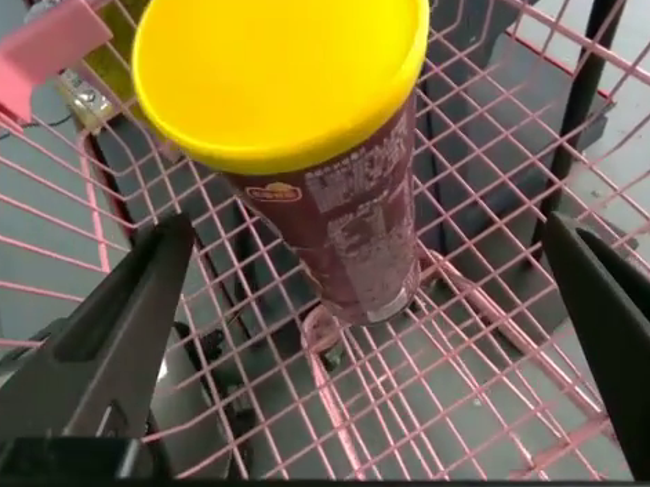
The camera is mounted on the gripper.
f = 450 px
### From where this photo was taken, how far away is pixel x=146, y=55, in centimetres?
11.7 cm

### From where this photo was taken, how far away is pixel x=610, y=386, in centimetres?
9.4 cm

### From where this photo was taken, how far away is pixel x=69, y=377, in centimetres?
7.8 cm

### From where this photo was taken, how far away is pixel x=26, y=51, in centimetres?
27.2 cm

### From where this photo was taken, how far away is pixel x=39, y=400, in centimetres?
7.3 cm

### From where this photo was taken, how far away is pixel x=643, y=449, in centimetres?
8.3 cm

